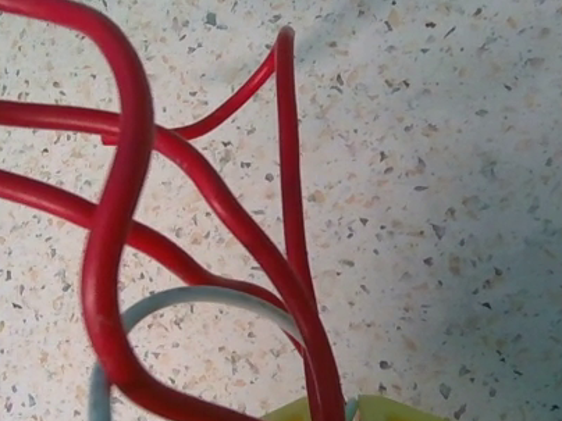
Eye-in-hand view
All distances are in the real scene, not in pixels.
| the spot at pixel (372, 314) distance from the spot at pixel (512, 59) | 6.4 centimetres |
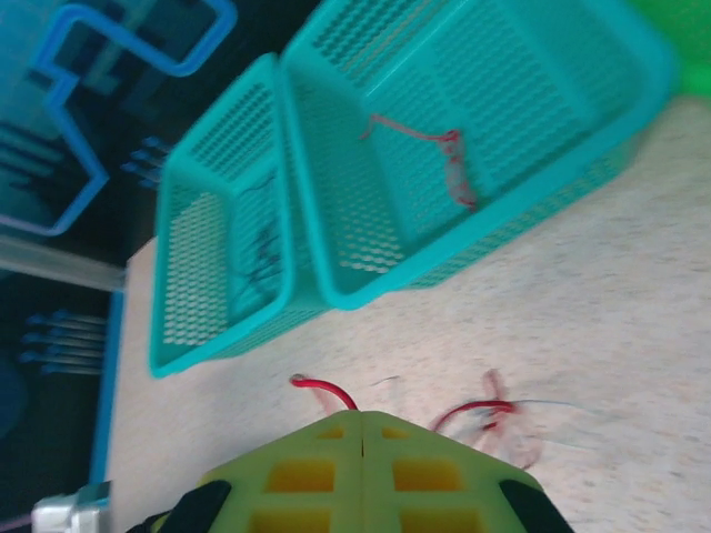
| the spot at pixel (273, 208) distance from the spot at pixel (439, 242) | 37.2 centimetres |
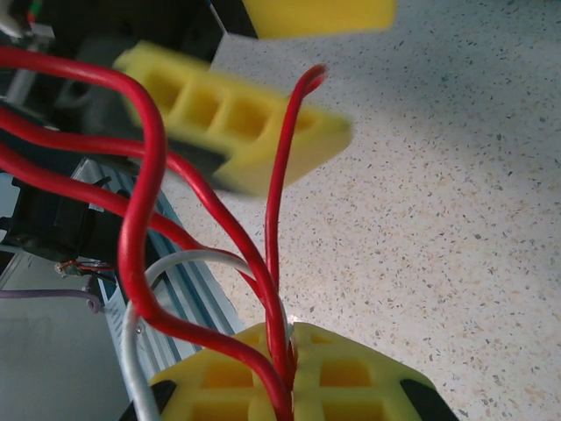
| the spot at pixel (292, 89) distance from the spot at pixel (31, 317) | 58.4 centimetres |
